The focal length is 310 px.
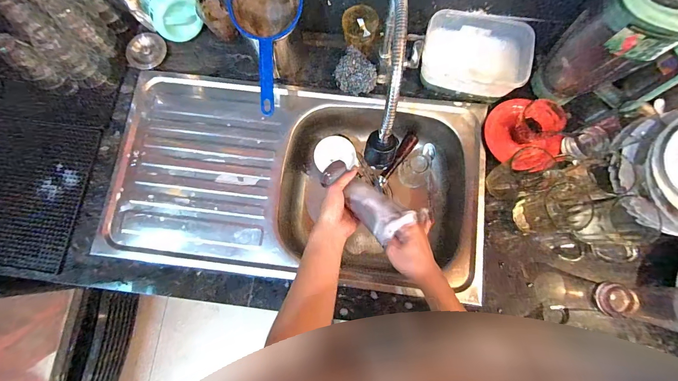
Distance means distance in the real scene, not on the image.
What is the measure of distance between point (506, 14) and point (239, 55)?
55.2cm

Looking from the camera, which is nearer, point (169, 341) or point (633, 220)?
point (633, 220)

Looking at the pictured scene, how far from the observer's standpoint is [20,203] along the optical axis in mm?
651

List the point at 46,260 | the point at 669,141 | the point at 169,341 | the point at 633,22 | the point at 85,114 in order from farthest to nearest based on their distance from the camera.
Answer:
the point at 169,341, the point at 85,114, the point at 46,260, the point at 669,141, the point at 633,22

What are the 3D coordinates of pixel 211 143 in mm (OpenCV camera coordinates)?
(-268, -100, 661)

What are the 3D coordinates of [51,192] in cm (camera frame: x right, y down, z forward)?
(-59.2, 0.3, 64.4)

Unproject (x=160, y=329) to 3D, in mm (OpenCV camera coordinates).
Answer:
(-817, 637, 1431)

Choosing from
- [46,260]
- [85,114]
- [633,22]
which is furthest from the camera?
[85,114]

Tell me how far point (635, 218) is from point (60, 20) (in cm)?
112.0

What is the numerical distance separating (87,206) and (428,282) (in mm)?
678

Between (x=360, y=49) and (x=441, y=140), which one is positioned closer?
(x=360, y=49)

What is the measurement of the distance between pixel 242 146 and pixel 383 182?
1.068 ft

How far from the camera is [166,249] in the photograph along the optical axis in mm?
605

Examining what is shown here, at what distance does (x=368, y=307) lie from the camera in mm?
583

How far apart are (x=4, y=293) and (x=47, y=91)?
2.300 feet

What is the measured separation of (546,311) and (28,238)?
3.337ft

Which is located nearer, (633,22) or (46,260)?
(633,22)

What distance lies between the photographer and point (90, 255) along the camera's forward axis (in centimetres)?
61.9

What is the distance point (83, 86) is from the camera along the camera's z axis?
67.4cm

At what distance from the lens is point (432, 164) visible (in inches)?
29.45

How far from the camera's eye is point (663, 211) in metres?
0.524

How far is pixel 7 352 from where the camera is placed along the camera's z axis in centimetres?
95.0

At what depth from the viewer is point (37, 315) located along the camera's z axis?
3.360 feet
